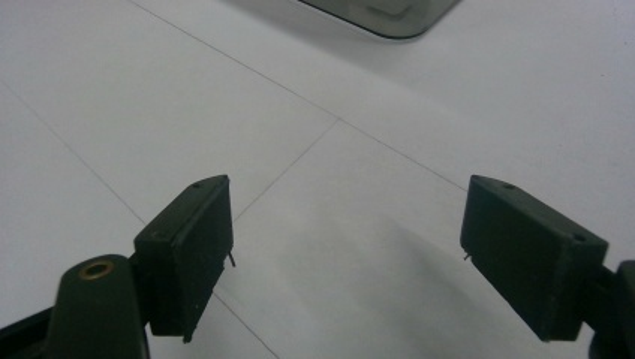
Comparing the surface at column 102, row 301 and the surface at column 580, row 219, the smaller distance from the camera belongs to the surface at column 102, row 301.
Along the camera's viewing axis, the surface at column 453, row 96 is 6.4 inches out.
Relative to the camera, the surface at column 195, row 36 sits at a depth of 7.9 inches.
The distance separating the surface at column 261, row 69 and the surface at column 453, row 96 is roughly 4.0 inches.
